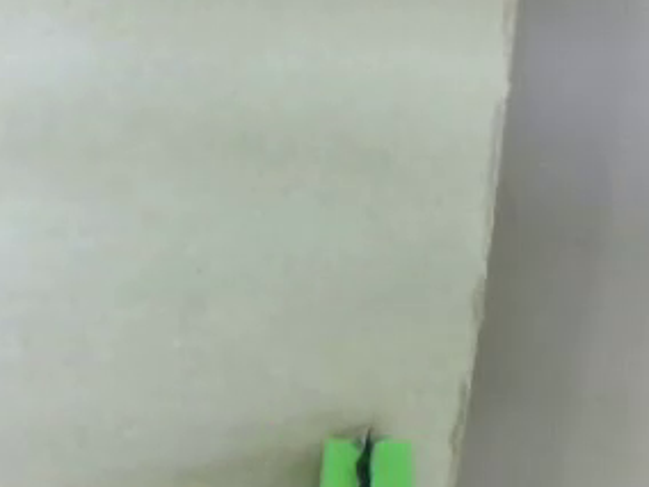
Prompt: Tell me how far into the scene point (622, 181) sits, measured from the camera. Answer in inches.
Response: About 8 in.

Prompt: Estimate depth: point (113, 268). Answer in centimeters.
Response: 13 cm, roughly.

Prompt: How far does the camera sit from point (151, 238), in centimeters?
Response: Estimated at 13 cm.

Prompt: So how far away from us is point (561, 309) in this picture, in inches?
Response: 9 in from the camera.

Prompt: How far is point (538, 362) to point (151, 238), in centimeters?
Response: They're about 14 cm apart.

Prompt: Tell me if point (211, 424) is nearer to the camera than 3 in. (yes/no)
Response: no

